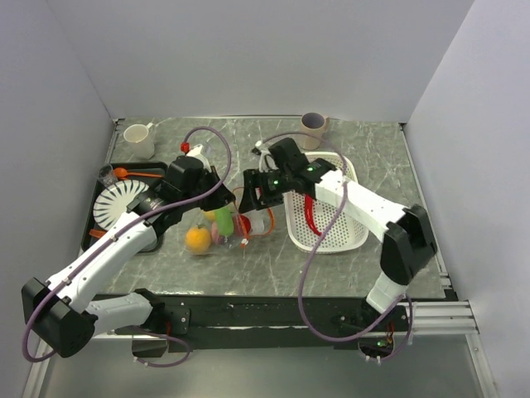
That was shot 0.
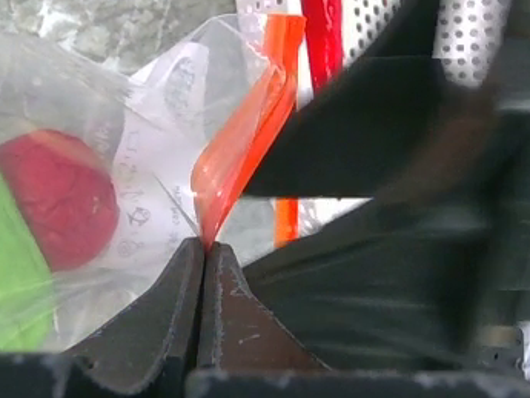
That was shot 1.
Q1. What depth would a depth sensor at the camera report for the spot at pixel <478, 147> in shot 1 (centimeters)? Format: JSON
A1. {"answer_cm": 12.2}

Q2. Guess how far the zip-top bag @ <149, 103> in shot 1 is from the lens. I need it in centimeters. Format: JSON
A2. {"answer_cm": 35.6}

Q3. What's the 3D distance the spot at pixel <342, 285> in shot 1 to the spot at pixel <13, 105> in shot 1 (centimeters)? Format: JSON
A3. {"answer_cm": 23.6}

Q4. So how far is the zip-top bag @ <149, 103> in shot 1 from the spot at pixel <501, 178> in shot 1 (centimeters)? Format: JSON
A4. {"answer_cm": 26.2}

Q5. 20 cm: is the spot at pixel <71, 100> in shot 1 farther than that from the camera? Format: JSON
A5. {"answer": true}

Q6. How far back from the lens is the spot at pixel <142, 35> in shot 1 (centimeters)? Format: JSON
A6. {"answer_cm": 36.3}

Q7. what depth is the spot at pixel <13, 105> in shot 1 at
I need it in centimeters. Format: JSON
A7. {"answer_cm": 32.0}

